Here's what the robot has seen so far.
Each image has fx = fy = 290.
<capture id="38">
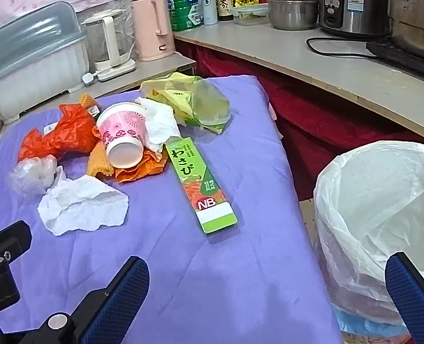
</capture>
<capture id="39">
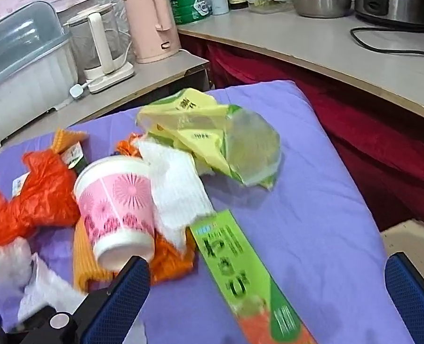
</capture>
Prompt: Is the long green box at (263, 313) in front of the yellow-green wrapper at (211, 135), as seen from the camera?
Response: yes

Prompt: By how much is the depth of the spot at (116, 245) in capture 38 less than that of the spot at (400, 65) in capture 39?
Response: 73mm

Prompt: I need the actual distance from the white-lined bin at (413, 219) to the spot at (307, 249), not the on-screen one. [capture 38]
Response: 248mm

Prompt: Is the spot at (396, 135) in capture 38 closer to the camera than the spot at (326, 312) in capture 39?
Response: no

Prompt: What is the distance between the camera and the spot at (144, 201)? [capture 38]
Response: 377mm

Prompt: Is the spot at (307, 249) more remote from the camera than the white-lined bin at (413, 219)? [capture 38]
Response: no

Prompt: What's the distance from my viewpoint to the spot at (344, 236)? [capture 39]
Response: 242mm

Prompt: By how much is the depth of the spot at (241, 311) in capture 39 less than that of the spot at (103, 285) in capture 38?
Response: 98mm

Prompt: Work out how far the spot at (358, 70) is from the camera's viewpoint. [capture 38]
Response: 548mm

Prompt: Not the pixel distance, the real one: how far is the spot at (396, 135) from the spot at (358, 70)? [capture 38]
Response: 177mm

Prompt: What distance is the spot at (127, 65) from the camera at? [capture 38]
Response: 922mm

